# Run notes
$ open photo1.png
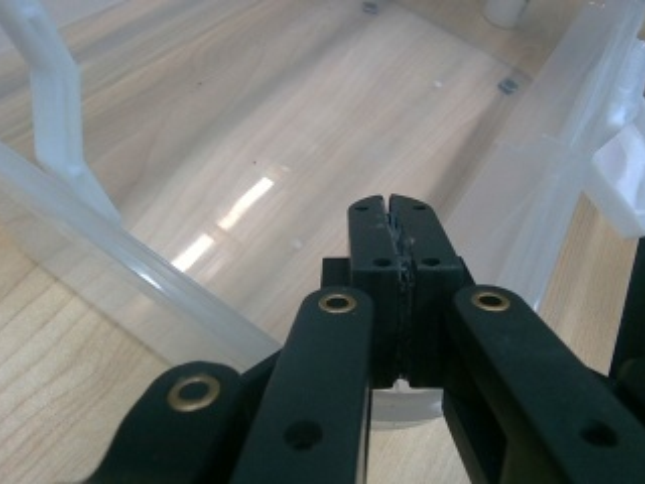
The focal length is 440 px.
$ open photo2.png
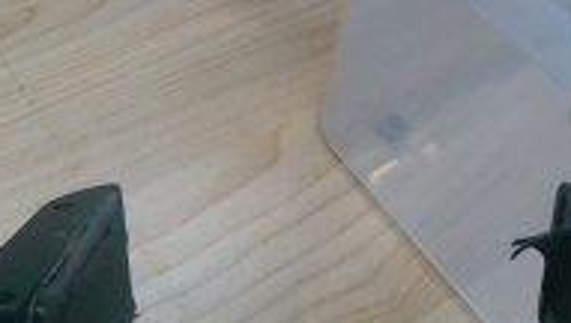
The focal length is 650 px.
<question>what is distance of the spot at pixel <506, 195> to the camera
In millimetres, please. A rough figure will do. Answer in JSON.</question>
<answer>{"value_mm": 172}</answer>
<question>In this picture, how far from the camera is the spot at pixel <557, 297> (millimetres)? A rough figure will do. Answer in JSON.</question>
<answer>{"value_mm": 98}</answer>
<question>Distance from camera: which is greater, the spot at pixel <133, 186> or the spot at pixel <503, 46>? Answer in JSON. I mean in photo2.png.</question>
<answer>{"value": "spot at pixel <133, 186>"}</answer>
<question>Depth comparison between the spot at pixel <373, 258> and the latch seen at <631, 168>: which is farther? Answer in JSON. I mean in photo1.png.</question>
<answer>{"value": "latch seen at <631, 168>"}</answer>
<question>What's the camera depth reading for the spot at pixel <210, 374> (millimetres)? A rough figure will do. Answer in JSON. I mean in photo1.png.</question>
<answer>{"value_mm": 64}</answer>
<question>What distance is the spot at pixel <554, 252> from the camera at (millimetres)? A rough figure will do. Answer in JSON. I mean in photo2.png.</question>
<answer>{"value_mm": 99}</answer>
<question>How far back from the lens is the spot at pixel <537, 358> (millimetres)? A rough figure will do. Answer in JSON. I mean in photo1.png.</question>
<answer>{"value_mm": 60}</answer>
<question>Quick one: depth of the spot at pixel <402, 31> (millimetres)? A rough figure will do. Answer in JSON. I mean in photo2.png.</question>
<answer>{"value_mm": 182}</answer>
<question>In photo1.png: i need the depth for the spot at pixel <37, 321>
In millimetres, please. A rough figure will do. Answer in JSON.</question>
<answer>{"value_mm": 174}</answer>
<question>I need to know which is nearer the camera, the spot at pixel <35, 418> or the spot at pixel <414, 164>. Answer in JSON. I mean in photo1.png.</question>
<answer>{"value": "spot at pixel <35, 418>"}</answer>
